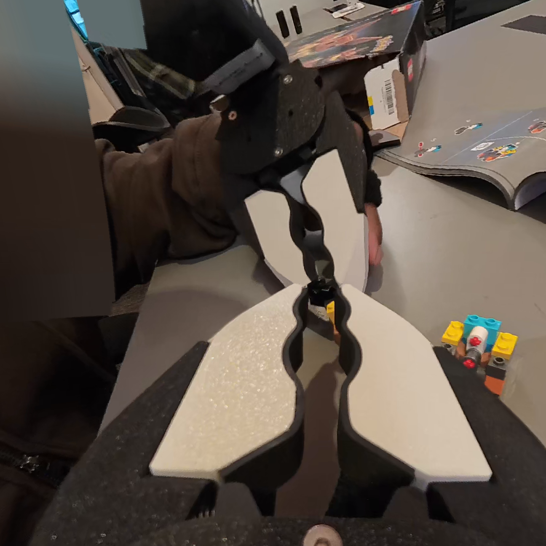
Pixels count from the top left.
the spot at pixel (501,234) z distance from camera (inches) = 8.9
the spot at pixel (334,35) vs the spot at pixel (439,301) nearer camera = spot at pixel (439,301)
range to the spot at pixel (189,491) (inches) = 2.3
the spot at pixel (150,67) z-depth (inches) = 75.3
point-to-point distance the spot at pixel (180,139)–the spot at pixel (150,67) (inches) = 74.1
